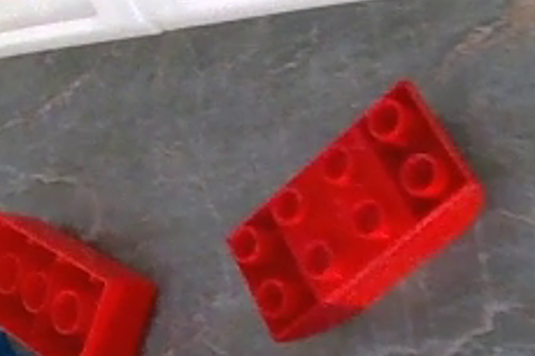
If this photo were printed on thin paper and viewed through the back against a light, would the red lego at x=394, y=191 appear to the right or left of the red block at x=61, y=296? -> Left
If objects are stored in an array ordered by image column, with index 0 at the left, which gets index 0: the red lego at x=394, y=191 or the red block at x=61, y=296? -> The red block
